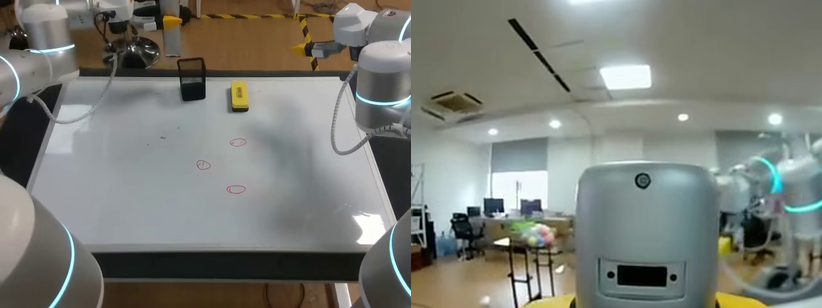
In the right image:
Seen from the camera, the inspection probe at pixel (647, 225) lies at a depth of 7.2 centimeters.
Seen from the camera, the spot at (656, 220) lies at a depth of 7.2 centimeters.
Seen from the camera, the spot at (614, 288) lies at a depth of 7.1 centimeters.
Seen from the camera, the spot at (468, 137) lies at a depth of 501.9 centimeters.
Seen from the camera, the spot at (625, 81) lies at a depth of 341.0 centimeters.
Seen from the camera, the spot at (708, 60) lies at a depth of 283.0 centimeters.
